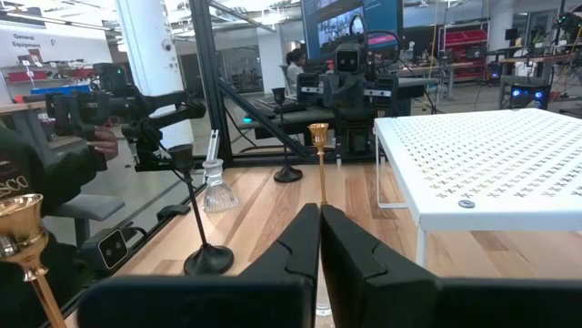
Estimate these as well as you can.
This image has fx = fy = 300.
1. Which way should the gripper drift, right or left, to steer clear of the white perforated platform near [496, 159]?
Left.
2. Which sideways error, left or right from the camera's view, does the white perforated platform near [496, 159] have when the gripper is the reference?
Right.
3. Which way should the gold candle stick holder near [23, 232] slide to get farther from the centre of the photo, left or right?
Left.
